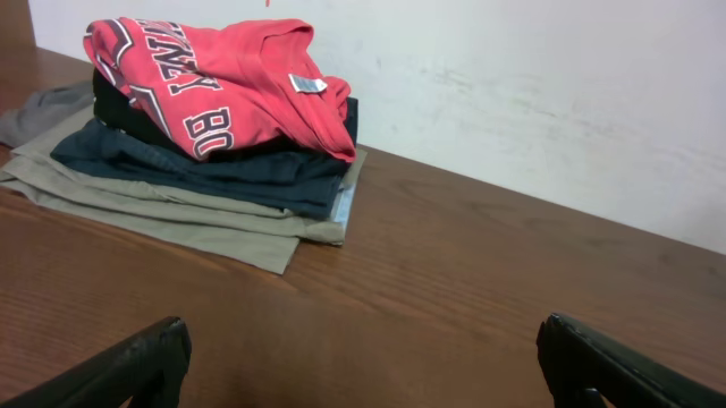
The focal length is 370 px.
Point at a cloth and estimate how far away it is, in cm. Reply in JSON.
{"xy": [218, 95], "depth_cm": 34.2}
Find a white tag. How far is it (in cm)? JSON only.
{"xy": [306, 85], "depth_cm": 38.1}
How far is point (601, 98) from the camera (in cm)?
55.1
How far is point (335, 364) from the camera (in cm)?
26.9
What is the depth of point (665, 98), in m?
0.542
